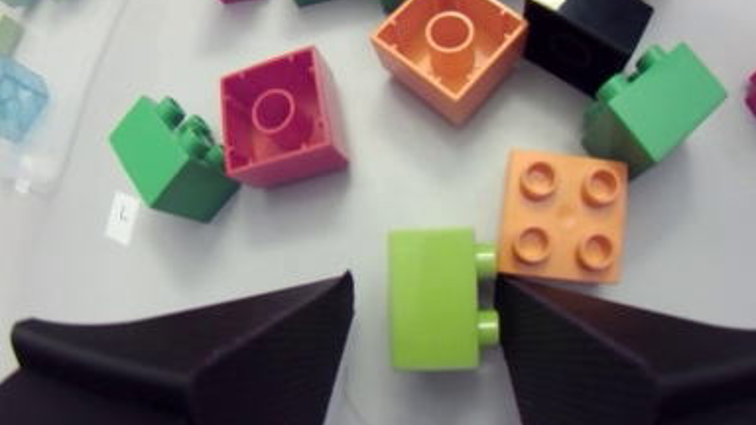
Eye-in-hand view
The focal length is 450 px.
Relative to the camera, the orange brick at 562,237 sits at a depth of 4 inches.
